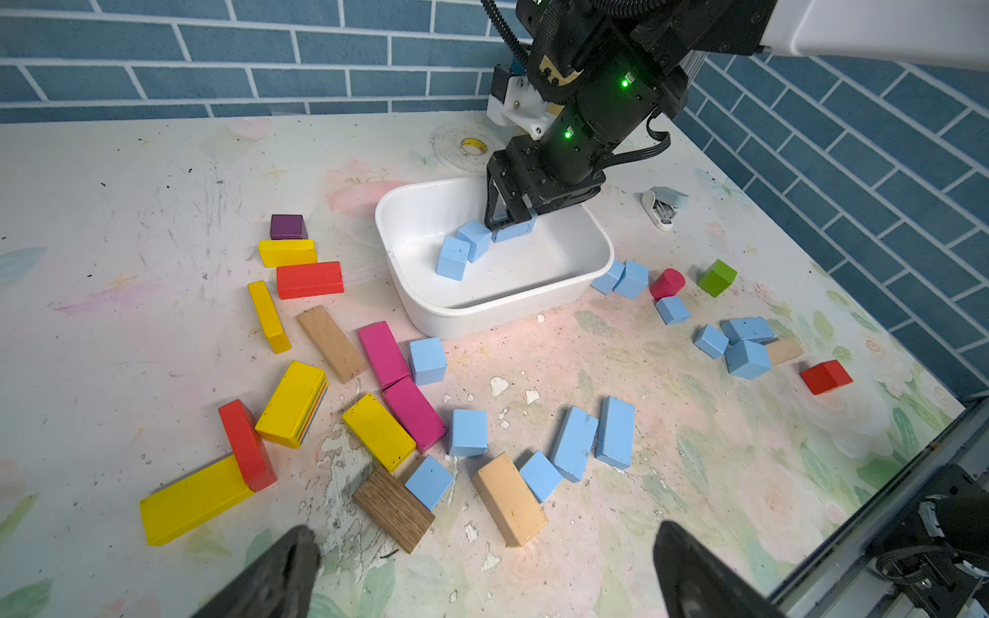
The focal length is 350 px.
**Question:** How much further along its pointing direction must the tool tip go to reach the level of the white tub at x=504, y=315 in centimetres? Number only.
**Answer:** 25.9

**Question:** Left/right offset of the white tub at x=504, y=315 with respect to the end effector in centimetres? Number only. Use signs: + is right.
**Answer:** 2.1

